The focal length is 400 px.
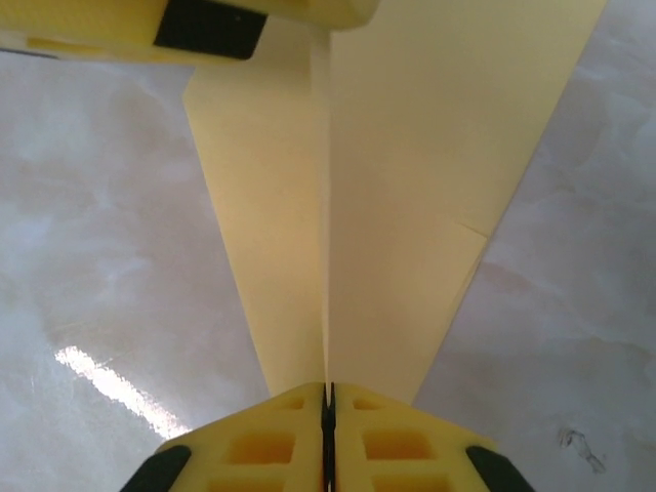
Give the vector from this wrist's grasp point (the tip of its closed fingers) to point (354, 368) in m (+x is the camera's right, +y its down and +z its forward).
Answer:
(0.006, -0.004, 0.014)

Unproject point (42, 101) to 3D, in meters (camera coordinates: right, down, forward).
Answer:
(-0.086, -0.045, 0.120)

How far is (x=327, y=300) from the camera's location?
0.359 feet

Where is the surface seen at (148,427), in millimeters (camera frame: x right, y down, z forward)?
(-49, 48, 108)

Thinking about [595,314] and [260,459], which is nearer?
[260,459]

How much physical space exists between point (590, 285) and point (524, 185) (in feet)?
0.108

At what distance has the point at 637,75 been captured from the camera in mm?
116

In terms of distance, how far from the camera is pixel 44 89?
12.1 centimetres

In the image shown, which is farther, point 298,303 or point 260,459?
point 298,303

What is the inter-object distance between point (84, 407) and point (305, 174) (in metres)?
0.089

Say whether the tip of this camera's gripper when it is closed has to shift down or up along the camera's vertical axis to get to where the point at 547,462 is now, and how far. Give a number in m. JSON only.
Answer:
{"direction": "down", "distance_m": 0.020}

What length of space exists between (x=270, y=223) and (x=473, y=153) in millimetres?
61

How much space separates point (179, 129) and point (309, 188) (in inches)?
1.66

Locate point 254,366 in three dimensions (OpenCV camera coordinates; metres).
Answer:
(-0.020, 0.031, 0.109)

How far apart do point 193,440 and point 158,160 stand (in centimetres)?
8.1

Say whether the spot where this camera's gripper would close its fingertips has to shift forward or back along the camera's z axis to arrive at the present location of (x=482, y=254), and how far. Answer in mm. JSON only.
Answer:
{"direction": "forward", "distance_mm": 18}

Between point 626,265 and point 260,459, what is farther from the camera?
point 626,265

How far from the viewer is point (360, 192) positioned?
11.3cm

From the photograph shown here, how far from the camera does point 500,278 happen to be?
0.110 metres

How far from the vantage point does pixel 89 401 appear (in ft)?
0.359

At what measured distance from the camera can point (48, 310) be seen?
113mm

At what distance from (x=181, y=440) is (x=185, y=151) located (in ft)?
0.265

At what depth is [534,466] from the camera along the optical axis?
10.4cm

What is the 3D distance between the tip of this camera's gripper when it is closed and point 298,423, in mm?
23

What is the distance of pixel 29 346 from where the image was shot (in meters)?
0.112
